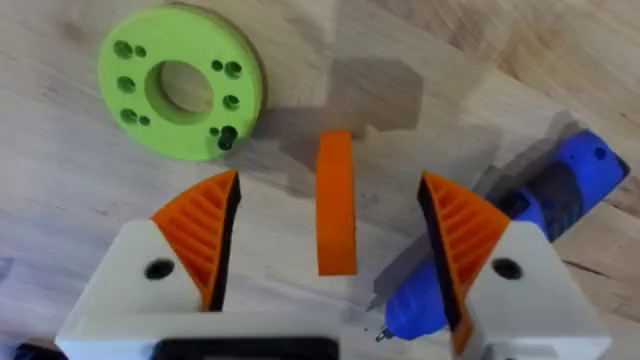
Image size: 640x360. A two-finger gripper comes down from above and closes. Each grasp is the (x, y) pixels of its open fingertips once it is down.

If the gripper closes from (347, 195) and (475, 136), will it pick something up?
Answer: No

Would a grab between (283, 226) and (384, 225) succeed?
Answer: Yes

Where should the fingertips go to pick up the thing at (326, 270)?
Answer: [[293, 203], [374, 203]]

